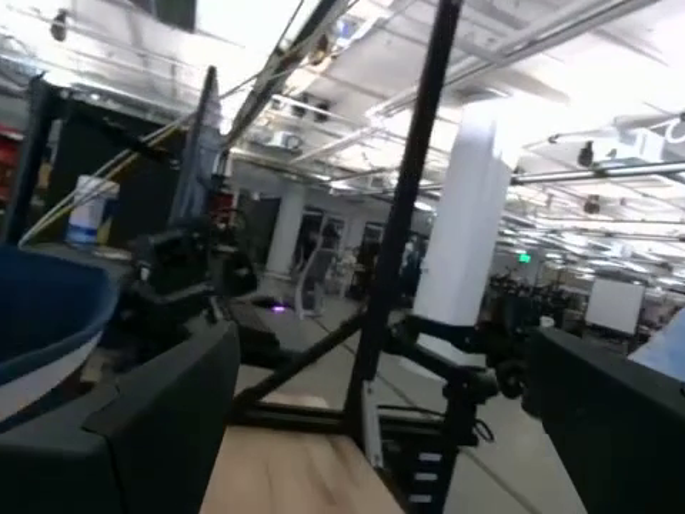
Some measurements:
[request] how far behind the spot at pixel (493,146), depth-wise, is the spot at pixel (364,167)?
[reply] 3.7 feet, approximately.
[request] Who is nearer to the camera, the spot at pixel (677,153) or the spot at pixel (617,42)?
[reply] The spot at pixel (617,42), I think.
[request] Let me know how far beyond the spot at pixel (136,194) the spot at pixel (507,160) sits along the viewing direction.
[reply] 8.4 feet.
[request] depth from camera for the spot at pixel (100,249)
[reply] About 3.9 feet from the camera.
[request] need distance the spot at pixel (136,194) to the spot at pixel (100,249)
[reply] approx 0.6 feet
